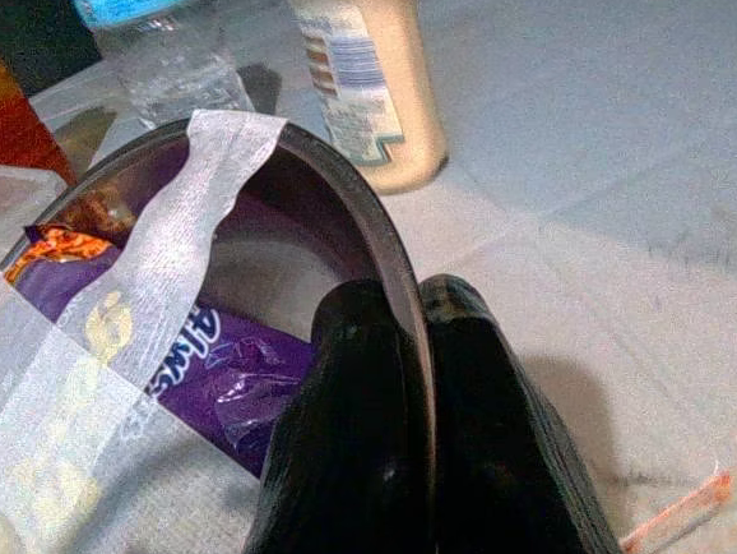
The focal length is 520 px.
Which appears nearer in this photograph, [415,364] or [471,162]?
[415,364]

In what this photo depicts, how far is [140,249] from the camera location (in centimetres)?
12.1

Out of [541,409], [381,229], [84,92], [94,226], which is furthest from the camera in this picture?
[84,92]

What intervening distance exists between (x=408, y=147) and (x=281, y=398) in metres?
0.143

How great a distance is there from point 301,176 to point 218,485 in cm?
6.4

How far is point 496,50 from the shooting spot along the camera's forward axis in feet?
1.069

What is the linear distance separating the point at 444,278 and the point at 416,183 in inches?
5.89

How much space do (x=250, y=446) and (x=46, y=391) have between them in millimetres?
56

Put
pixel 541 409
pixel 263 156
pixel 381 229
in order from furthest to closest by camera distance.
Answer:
pixel 263 156 → pixel 381 229 → pixel 541 409

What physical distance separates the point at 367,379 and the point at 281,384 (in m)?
0.048

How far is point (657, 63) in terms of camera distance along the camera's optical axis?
0.267 meters

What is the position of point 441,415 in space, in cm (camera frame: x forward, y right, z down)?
(6.8, 0.9, 1.8)

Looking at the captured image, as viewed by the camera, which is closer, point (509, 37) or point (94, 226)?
point (94, 226)

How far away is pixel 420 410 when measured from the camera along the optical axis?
68 mm

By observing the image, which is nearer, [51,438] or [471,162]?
[51,438]

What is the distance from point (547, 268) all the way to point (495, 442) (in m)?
0.139

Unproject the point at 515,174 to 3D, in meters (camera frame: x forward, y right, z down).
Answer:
(0.233, 0.066, -0.046)

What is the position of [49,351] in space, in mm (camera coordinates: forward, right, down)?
(126, -77, 18)

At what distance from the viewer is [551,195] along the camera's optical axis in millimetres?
216

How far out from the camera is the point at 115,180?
0.486ft

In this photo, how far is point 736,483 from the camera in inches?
4.85

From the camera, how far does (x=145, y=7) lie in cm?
22.7

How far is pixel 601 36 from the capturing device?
0.303m
